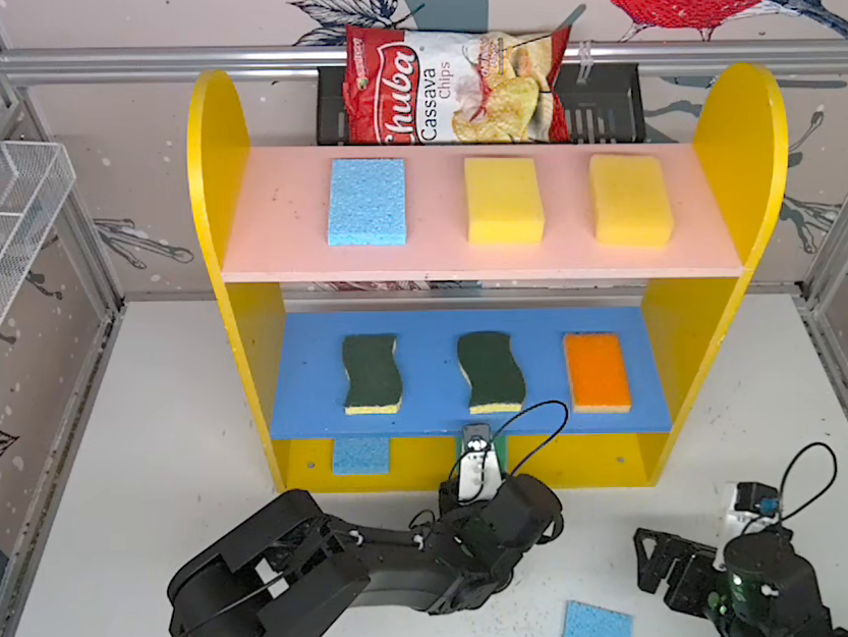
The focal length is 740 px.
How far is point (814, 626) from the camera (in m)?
0.614
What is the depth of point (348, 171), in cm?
76.6
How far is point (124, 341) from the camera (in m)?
1.203
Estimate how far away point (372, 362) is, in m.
0.933
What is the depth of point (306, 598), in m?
0.503
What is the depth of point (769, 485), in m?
0.728
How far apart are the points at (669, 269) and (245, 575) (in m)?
0.461
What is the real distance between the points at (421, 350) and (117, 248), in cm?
57.7
